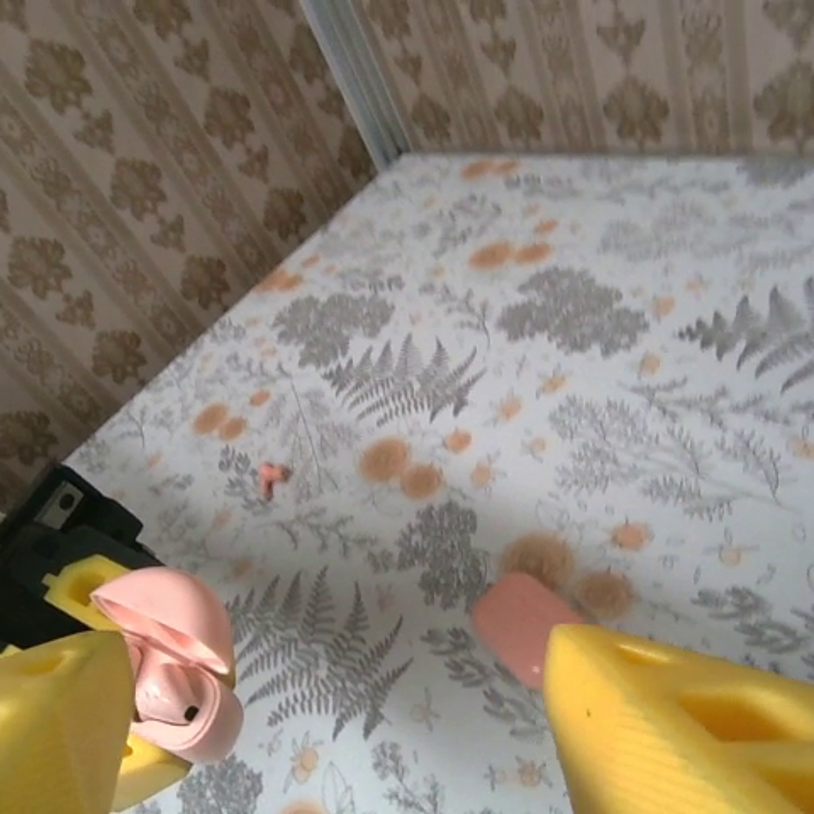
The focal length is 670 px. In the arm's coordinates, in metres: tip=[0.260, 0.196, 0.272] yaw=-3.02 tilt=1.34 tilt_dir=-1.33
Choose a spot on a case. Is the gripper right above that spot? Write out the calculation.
Case: at (177, 670)
Spot straight below the gripper: below the picture
Error right in the picture ~ -0.068 m
Error up in the picture ~ 0.038 m
Picture right, in the arm's axes = (cos(yaw), sin(yaw)) = (cos(-3.02), sin(-3.02)) = (-0.993, -0.121)
Picture up, in the arm's axes = (-sin(yaw), cos(yaw)) = (0.121, -0.993)
Move = error right * picture right + error up * picture up = -0.068 * (-0.993, -0.121) + 0.038 * (0.121, -0.993) = (0.072, -0.030) m
New position = tip + move = (0.260, 0.196) + (0.072, -0.030) = (0.332, 0.166) m
Length of the move = sqrt(0.072**2 + (-0.030)**2) = 0.078 m
Lined up (within 0.02 m)? 0.078 >= 0.02, so no
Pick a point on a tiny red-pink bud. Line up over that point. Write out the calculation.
Tiny red-pink bud: at (273, 477)
Spot straight below the gripper: below the picture
Error right in the picture ~ -0.170 m
Error up in the picture ~ 0.320 m
Picture right, in the arm's axes = (cos(yaw), sin(yaw)) = (cos(-3.02), sin(-3.02)) = (-0.993, -0.121)
Picture up, in the arm's axes = (-sin(yaw), cos(yaw)) = (0.121, -0.993)
Move = error right * picture right + error up * picture up = -0.170 * (-0.993, -0.121) + 0.320 * (0.121, -0.993) = (0.208, -0.297) m
New position = tip + move = (0.260, 0.196) + (0.208, -0.297) = (0.468, -0.101) m
Length of the move = sqrt(0.208**2 + (-0.297)**2) = 0.363 m
Lined up already (within 0.02 m)? 0.363 >= 0.02, so no
